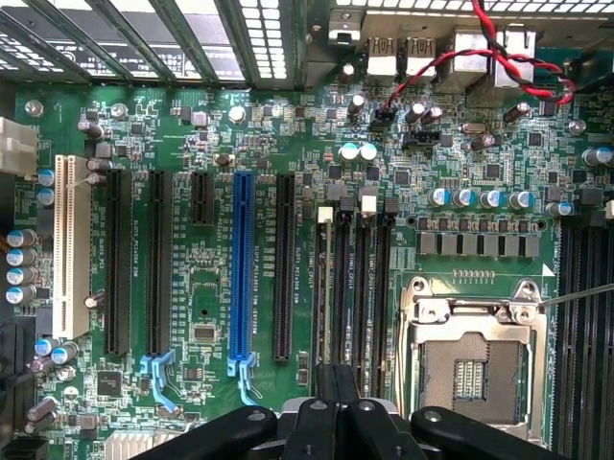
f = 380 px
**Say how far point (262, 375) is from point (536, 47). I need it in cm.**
The segment joining point (262, 375) and point (536, 47) has a length of 20.5 cm.

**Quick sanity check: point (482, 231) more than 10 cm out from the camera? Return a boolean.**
True

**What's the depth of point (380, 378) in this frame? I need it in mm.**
Looking through the camera, point (380, 378) is about 189 mm away.

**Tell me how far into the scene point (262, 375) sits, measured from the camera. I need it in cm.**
Measured from the camera, point (262, 375) is 19.0 cm away.

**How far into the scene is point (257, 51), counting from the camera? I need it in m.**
Relative to the camera, point (257, 51) sits at a depth of 0.147 m.

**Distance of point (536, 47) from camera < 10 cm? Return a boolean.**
False

